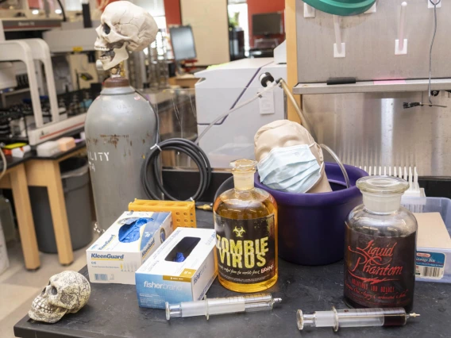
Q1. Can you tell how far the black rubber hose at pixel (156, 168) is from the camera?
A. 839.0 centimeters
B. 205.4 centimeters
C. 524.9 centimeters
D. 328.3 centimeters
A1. B.

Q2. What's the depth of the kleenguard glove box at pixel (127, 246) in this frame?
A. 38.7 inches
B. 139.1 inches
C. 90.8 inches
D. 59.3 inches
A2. D.

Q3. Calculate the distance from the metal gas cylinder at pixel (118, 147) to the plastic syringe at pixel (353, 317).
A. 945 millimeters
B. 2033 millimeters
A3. A.

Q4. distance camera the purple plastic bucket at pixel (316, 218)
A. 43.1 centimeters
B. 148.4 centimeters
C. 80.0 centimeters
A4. B.

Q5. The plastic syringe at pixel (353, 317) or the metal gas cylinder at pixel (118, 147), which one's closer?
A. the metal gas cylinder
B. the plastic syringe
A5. B.

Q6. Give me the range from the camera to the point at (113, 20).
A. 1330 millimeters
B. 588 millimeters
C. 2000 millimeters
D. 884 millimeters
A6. C.

